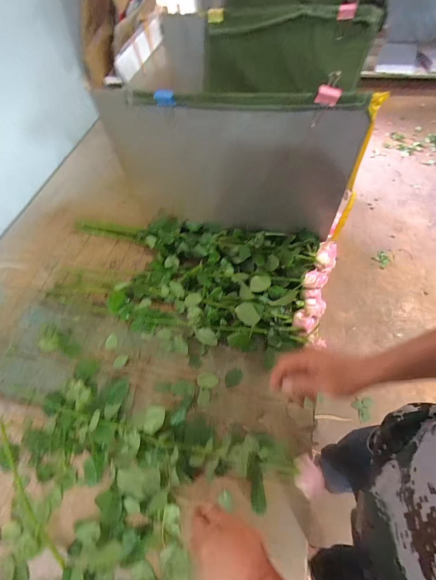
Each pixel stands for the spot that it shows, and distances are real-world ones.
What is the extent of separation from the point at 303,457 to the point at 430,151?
7.449ft

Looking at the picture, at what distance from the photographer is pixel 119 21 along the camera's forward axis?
1.154 meters

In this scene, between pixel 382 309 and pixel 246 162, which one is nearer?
pixel 246 162

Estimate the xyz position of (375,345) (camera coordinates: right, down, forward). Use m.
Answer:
(0.769, 0.272, 1.366)

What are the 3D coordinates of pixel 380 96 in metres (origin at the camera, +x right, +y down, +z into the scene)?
(0.241, -0.287, 0.416)

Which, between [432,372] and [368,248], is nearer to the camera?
[432,372]

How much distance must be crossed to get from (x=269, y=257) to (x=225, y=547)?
541mm

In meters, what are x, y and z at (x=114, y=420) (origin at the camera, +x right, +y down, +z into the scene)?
(-0.212, 0.268, 0.574)

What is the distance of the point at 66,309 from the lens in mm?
726

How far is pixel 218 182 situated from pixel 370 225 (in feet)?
4.487

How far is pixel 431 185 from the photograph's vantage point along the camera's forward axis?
1793 mm

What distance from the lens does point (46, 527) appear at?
48.8cm

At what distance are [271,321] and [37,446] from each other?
1.824 feet

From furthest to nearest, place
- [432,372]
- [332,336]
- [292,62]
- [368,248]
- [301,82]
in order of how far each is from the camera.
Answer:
[368,248] > [332,336] > [301,82] > [292,62] > [432,372]

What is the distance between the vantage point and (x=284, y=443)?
538 millimetres

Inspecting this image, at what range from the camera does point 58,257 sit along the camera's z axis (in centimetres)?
85.9

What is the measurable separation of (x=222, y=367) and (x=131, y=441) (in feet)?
0.752

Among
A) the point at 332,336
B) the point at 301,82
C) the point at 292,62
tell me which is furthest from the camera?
the point at 332,336

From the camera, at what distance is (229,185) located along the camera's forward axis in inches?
24.63

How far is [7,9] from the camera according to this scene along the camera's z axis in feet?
3.378

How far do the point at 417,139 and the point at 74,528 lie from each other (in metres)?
2.633

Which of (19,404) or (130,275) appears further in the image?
(130,275)

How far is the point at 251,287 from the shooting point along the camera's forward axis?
25.09 inches
